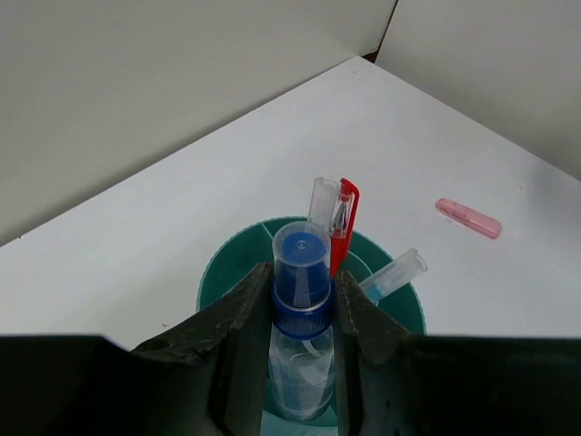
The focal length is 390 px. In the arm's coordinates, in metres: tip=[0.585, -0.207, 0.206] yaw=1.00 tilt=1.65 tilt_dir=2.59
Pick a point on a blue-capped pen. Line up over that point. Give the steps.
Blue-capped pen: at (301, 261)
Going straight down, the gripper lands at: (249, 429)
Error right in the image ≈ -0.005 m (as if seen from straight overhead; perspective puts the point's pixel right of the landing spot)
Error up in the image ≈ -0.018 m (as if seen from straight overhead; perspective puts the point's pixel above the landing spot)
Image right, in the arm's axes = (cos(yaw), sin(yaw)) = (cos(1.00), sin(1.00)) = (0.540, 0.841)
Image up, in the arm's axes = (-sin(yaw), cos(yaw)) = (-0.841, 0.540)
Move = error right × image right + error up × image up = -0.005 × (0.540, 0.841) + (-0.018) × (-0.841, 0.540) = (0.012, -0.014) m
Target = tip + move = (0.585, -0.207) + (0.012, -0.014) = (0.597, -0.221) m
Length of the move = √(0.012² + (-0.014)²) = 0.018 m
Already lined up (within 0.02 m)? 0.018 < 0.02, so yes
